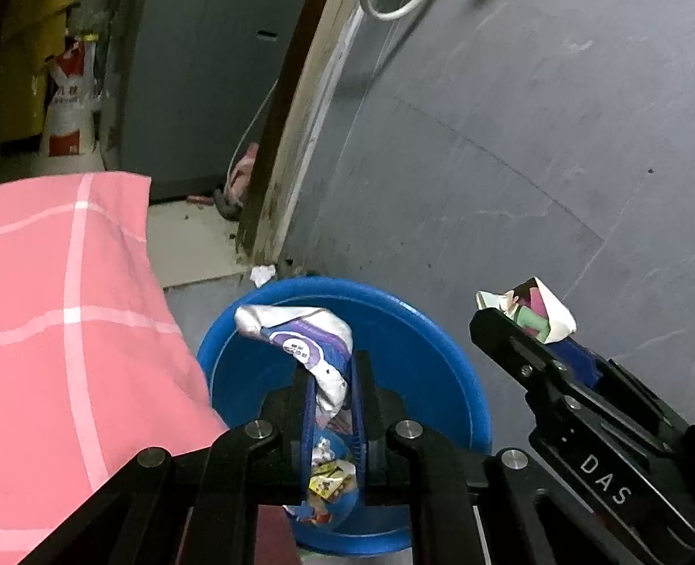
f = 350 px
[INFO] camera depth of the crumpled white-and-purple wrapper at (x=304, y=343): 116 mm
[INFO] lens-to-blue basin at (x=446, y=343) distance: 360 mm
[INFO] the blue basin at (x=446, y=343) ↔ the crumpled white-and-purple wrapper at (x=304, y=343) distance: 276 mm
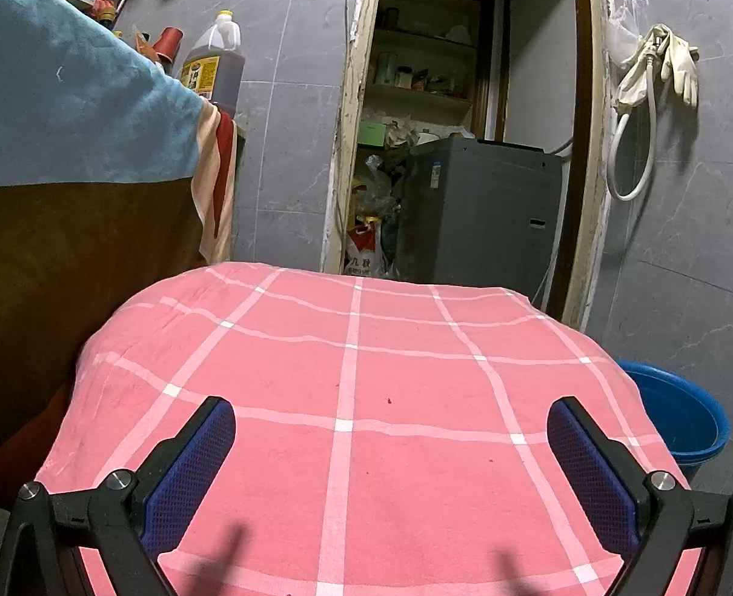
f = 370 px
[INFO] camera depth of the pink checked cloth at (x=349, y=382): 239 mm
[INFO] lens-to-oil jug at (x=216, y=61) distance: 549 mm
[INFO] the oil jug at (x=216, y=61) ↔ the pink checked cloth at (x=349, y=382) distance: 642 mm
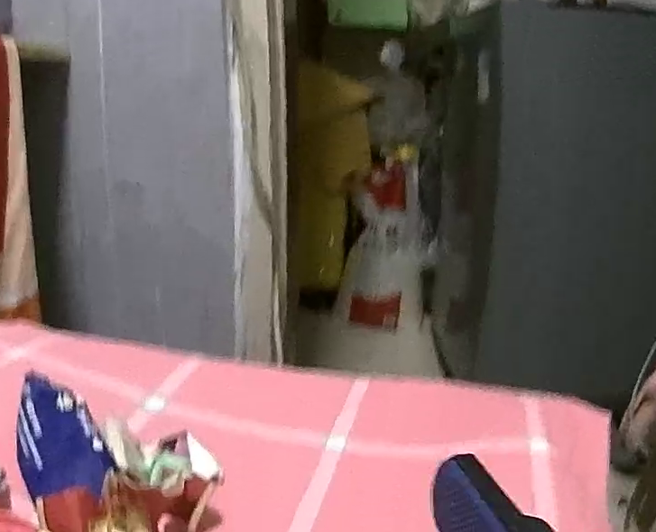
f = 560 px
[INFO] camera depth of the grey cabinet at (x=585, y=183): 944 mm
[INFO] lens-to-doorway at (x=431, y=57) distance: 1434 mm
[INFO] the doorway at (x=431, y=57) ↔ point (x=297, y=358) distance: 891 mm
